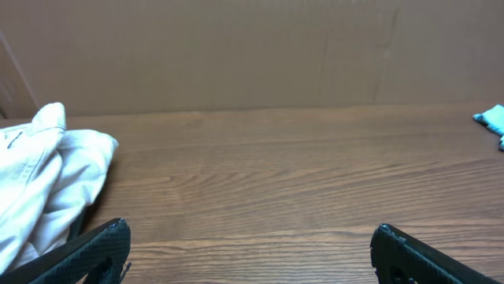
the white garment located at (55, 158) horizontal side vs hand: Left
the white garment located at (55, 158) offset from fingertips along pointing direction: 18 cm
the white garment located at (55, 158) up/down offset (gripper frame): 7 cm down
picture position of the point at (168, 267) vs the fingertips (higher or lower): Lower
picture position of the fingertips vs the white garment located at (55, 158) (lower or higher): Lower
